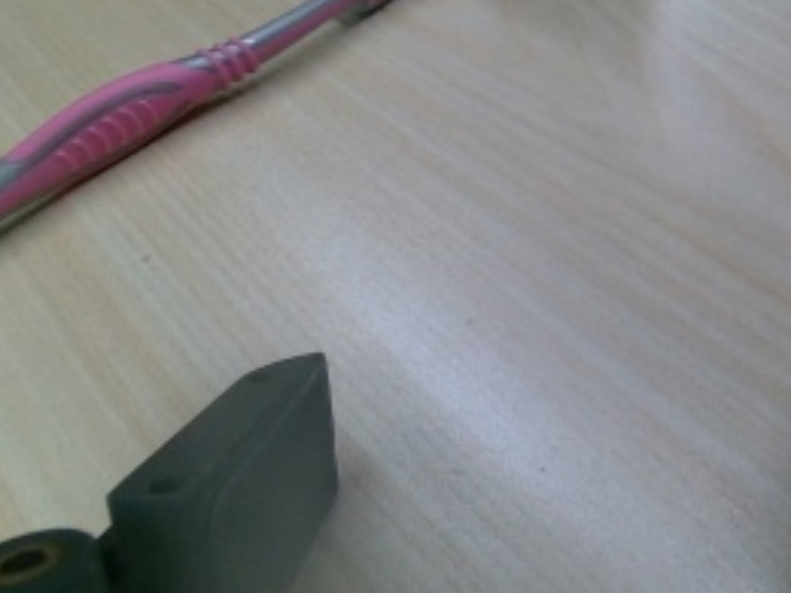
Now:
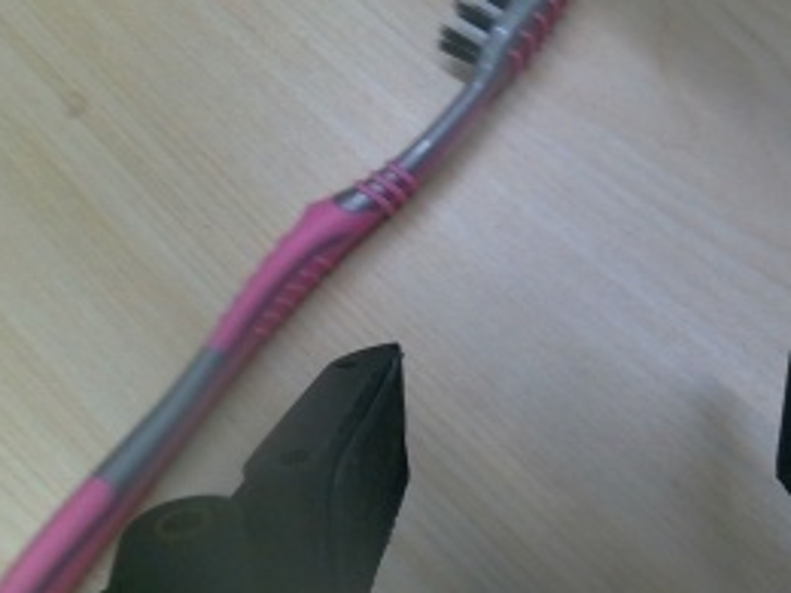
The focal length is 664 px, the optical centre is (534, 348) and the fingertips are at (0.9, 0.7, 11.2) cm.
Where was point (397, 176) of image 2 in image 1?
[239, 49]
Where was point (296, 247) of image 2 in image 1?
[120, 89]
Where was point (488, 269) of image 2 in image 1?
[319, 142]
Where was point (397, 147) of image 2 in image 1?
[244, 32]
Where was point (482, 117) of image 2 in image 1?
[336, 32]
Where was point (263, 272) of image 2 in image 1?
[77, 105]
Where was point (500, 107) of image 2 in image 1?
[355, 32]
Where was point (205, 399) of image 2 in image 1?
out of view
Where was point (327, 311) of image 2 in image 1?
[148, 168]
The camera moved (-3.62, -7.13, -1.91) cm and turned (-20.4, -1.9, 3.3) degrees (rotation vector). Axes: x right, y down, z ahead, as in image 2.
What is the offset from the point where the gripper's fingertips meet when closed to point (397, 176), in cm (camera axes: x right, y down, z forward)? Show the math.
Match in image 1: (239, 49)
Lens distortion: small
Corrected for the turn = (239, 49) rotated by (20.4, 1.9, -3.3) degrees = (161, -274)
Disparity in y = -274 - 176 = -450 px
Pixels from centre = -274 - 348 = -622 px
Depth = (focal length · move down - pixels from centre · move ahead) / disparity = (664 · (-7.13) - (-622) · (-1.91)) / (-450) = (-4734.32 - 1188.02) / (-450) = -5922.34 / (-450) = 13.2 cm
Right of the camera = (x - centre x) · depth / focal length = (397 - 534) · 13.2 / 664 = -2.7 cm
Down from the camera = (y - centre y) · depth / focal length = (176 - 348) · 13.2 / 664 = -3.4 cm
From the fingertips = (right, down, depth) - fingertips = (-2.7, -3.4, 13.2) - (0.9, 0.7, 11.2) = (-3.6, -4.1, 2.0) cm
If I closed now, would that point be between the fingertips? no
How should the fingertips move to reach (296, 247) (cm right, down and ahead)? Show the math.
Match in image 1: (120, 89)
Lens distortion: small
Corrected for the turn = (120, 89) rotated by (20.4, 1.9, -3.3) degrees = (33, -200)
Disparity in y = -200 - 247 = -447 px
Pixels from centre = -200 - 348 = -548 px
Depth = (focal length · move down - pixels from centre · move ahead) / disparity = (664 · (-7.13) - (-548) · (-1.91)) / (-447) = (-4734.32 - 1046.68) / (-447) = -5781 / (-447) = 12.9 cm
Right of the camera = (x - centre x) · depth / focal length = (296 - 534) · 12.9 / 664 = -4.6 cm
Down from the camera = (y - centre y) · depth / focal length = (247 - 348) · 12.9 / 664 = -2.0 cm
From the fingertips = (right, down, depth) - fingertips = (-4.6, -2.0, 12.9) - (0.9, 0.7, 11.2) = (-5.5, -2.7, 1.7) cm
If I closed now, would that point be between the fingertips? no
